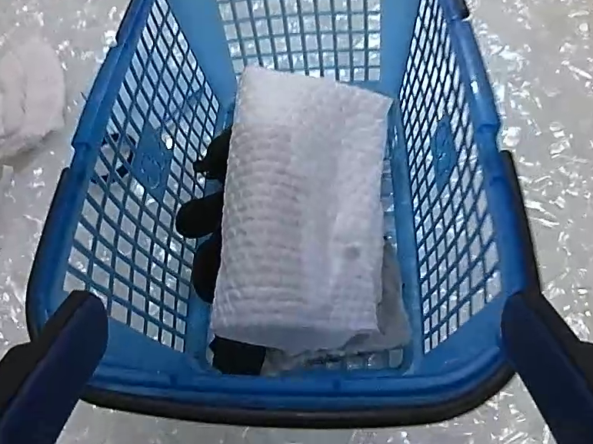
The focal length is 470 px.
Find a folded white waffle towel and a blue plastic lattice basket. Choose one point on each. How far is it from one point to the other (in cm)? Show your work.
Folded white waffle towel: pixel (303, 217), depth ~ 20.3 cm
Blue plastic lattice basket: pixel (119, 125), depth ~ 22.0 cm
Gap across the image ~ 10.0 cm
Depth gap = 22.0 - 20.3 = 1.7 cm
Straight-line distance = sqrt(gap across the image**2 + depth gap**2) = sqrt(10.0**2 + 1.7**2) = 10.1 cm
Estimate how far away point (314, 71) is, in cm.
35.3
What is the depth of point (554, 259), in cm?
27.1
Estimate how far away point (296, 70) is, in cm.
35.2
